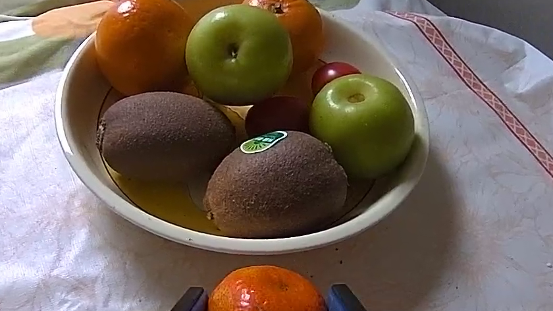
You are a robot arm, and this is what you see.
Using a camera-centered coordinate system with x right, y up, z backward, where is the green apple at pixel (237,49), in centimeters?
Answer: (-1.5, 6.6, -22.9)
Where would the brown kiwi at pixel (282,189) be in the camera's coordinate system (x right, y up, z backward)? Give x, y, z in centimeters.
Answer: (0.6, -0.1, -21.0)
